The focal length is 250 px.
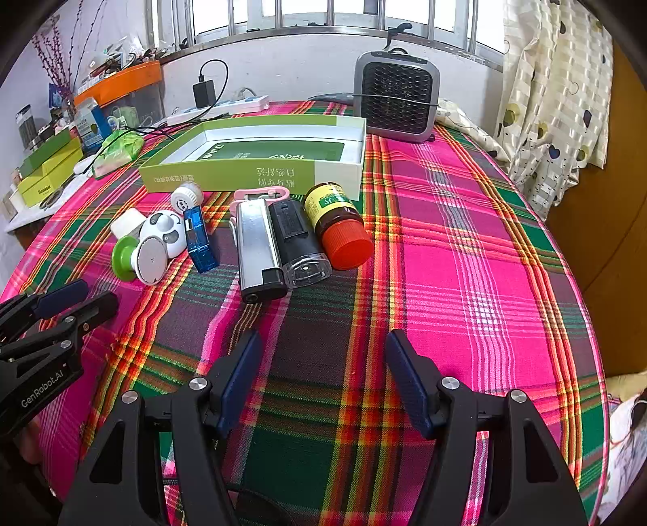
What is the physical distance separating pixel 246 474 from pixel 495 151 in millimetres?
682

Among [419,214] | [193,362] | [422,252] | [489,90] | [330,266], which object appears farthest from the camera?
[489,90]

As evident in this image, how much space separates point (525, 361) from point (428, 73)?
333mm

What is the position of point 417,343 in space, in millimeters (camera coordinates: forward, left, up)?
(122, -51, -38)

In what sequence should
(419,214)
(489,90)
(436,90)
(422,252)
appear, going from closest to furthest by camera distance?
(422,252), (419,214), (436,90), (489,90)

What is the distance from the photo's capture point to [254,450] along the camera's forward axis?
0.286 feet

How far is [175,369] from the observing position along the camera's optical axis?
0.110 meters

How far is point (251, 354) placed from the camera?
9.8 cm

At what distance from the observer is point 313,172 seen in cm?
18.9

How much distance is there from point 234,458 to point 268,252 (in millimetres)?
105

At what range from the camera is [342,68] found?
0.511m

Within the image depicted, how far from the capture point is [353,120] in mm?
272

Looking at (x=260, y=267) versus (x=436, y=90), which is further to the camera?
(x=436, y=90)

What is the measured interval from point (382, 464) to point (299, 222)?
141 millimetres

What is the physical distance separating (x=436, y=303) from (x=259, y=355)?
10.5 cm

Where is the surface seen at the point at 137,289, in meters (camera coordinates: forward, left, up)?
(0.143, 0.133, -0.013)

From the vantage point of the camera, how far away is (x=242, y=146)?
28.9cm

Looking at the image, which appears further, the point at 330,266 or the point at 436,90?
the point at 436,90

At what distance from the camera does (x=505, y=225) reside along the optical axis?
19.0cm

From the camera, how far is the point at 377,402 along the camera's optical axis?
10.3 cm

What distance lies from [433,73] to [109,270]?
42.1 cm

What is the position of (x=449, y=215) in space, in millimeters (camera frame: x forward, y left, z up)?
(194, -111, 49)

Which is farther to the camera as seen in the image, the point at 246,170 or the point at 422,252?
the point at 246,170
